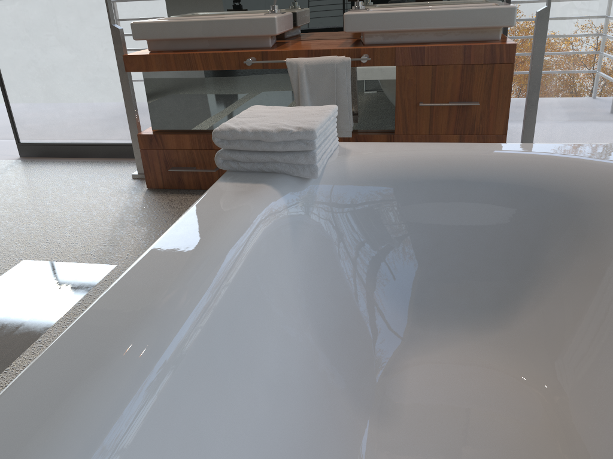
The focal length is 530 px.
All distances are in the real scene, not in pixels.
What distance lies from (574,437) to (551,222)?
56cm

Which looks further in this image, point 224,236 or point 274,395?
point 224,236

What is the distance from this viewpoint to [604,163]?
1.42m

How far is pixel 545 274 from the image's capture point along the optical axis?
145 centimetres

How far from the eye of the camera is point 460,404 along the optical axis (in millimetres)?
1290

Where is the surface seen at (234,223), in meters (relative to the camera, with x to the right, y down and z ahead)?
(-0.16, 0.00, 1.18)

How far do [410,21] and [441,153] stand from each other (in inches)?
41.5

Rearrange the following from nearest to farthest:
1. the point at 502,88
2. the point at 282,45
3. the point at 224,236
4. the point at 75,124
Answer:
the point at 224,236 → the point at 502,88 → the point at 282,45 → the point at 75,124

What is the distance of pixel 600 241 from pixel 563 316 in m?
0.22

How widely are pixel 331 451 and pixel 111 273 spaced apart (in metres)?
1.27

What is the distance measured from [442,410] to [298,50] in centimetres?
176

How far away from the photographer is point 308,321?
4.29ft

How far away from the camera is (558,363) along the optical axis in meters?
1.34

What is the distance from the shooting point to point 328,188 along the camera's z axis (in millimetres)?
1498

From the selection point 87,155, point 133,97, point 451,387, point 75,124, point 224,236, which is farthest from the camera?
point 75,124

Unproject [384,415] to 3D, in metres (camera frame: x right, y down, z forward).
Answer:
(0.19, 0.46, 1.27)

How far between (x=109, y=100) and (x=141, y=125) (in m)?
2.50

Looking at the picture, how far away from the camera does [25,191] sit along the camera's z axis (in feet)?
9.78

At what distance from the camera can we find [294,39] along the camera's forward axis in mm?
2891

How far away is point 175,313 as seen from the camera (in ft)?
2.86

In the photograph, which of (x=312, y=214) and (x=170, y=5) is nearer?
(x=312, y=214)

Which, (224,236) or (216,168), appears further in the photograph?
(216,168)

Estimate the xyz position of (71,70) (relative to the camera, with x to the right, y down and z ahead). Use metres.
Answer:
(-2.50, -1.64, 5.64)
